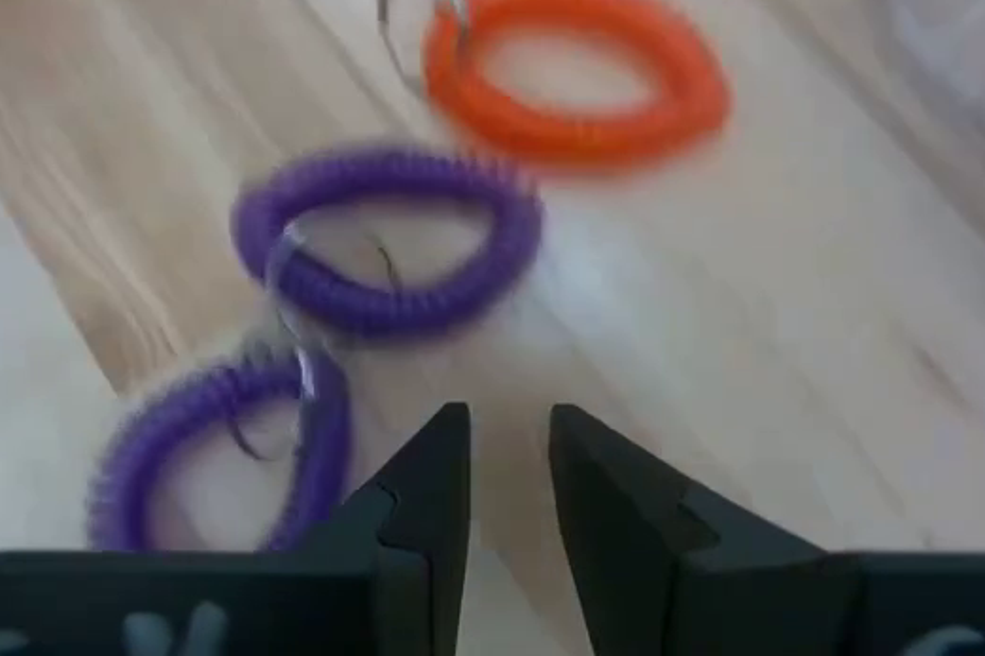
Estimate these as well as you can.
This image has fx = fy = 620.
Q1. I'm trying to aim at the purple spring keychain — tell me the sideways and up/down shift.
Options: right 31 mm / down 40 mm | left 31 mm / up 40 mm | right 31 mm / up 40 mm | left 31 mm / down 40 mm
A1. left 31 mm / up 40 mm

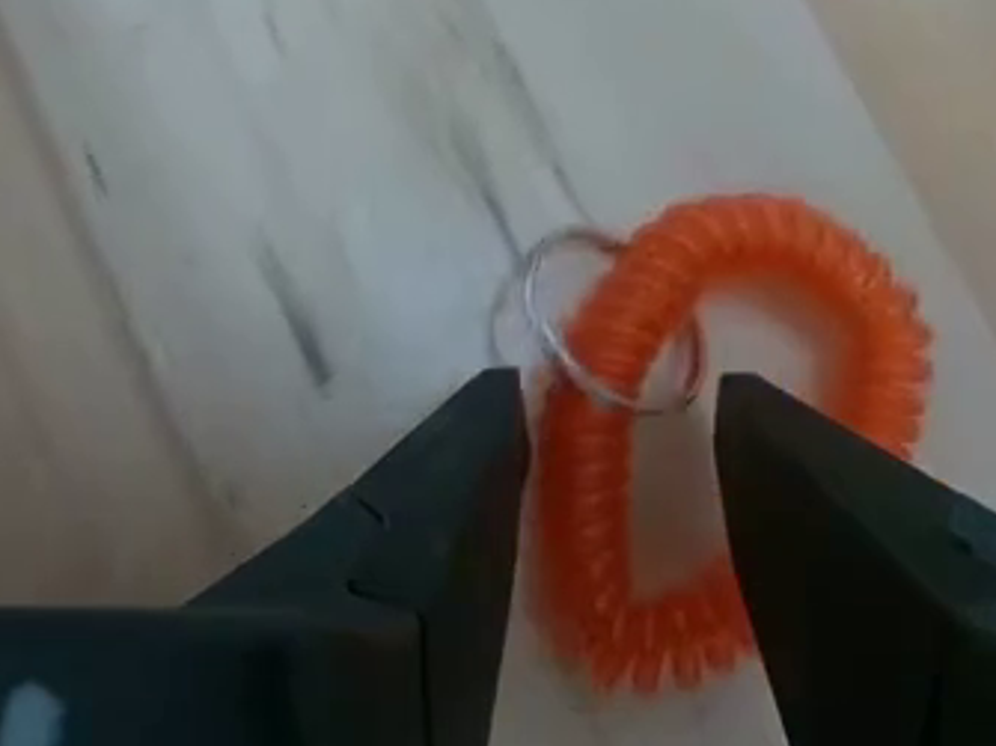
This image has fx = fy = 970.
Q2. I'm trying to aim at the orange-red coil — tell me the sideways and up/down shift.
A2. Right 3 mm / down 15 mm.

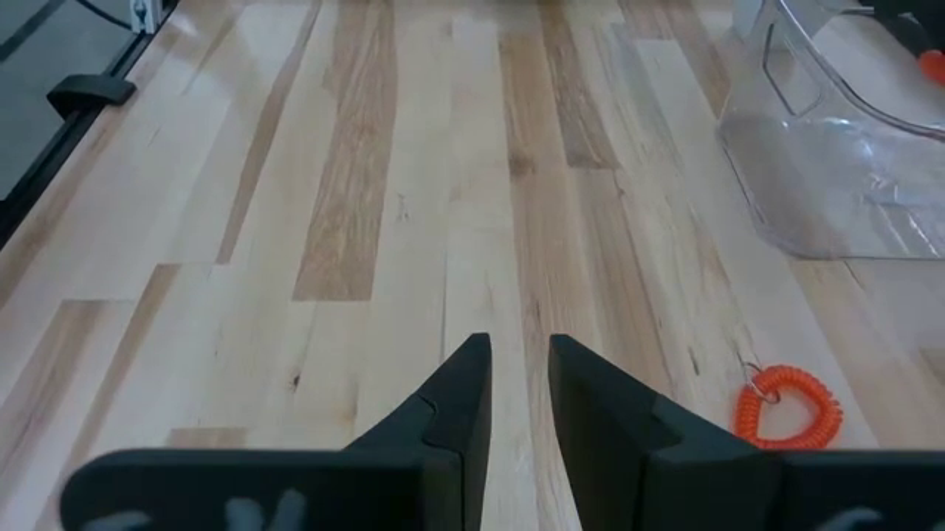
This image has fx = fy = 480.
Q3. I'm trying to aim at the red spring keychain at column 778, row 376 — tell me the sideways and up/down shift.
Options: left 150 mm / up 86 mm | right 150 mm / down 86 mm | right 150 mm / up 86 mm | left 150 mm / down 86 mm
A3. right 150 mm / down 86 mm

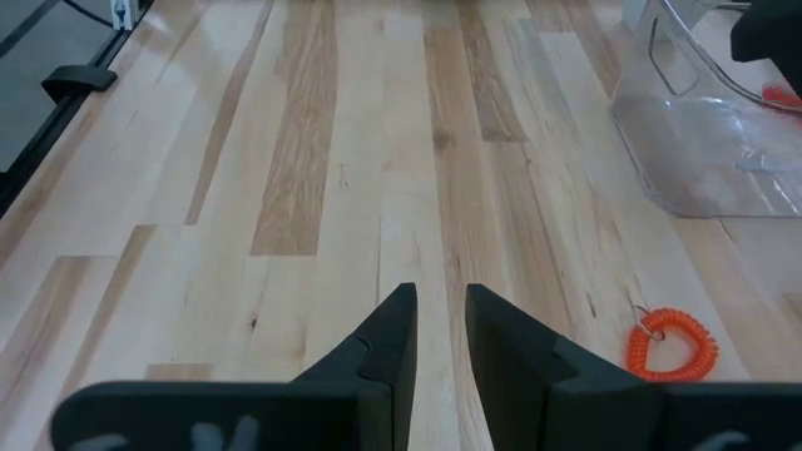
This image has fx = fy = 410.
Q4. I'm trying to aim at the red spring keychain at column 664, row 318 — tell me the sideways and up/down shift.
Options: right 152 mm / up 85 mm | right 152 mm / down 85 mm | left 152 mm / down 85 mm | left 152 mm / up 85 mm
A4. right 152 mm / down 85 mm

